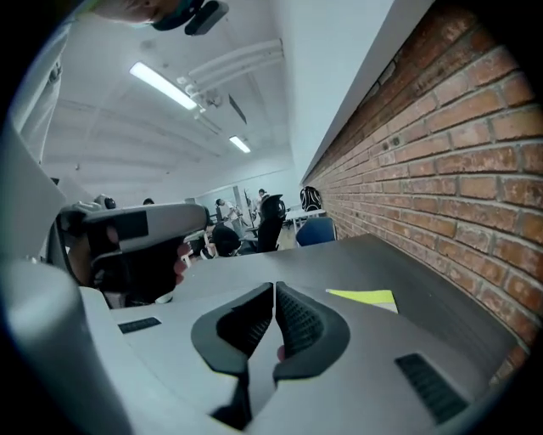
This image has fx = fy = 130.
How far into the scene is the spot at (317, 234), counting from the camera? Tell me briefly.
I'd say 117.5 centimetres.
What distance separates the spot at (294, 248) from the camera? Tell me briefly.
The depth is 74.1 centimetres.
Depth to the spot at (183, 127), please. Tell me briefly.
Somewhere near 241.2 centimetres.
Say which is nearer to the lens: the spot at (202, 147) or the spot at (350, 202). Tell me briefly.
It's the spot at (350, 202).
